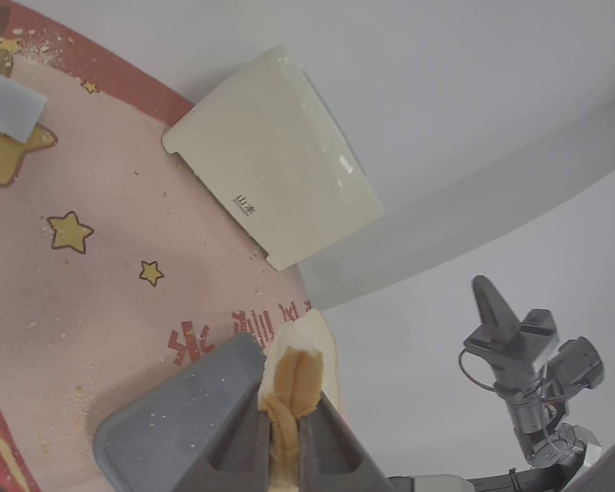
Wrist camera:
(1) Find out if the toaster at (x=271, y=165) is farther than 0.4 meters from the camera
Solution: Nope.
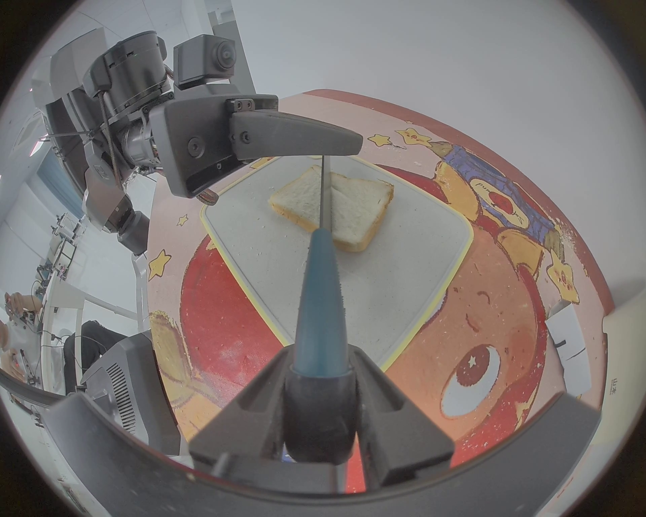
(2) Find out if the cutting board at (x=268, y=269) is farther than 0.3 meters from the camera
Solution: Nope.
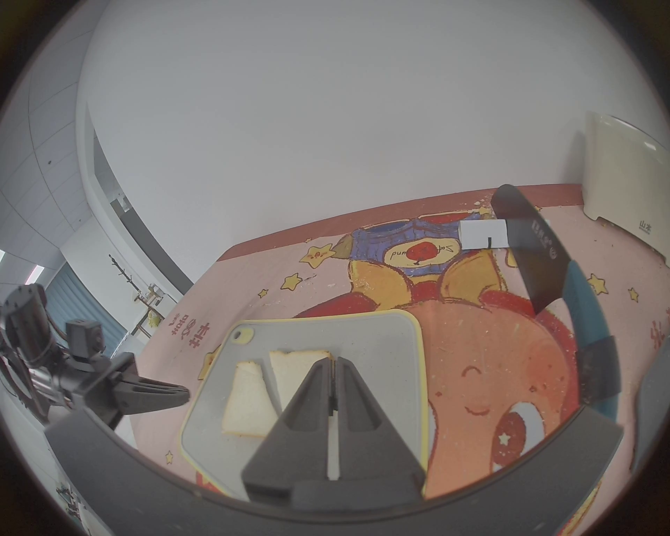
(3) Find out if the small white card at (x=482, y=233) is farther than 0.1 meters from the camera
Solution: Yep.
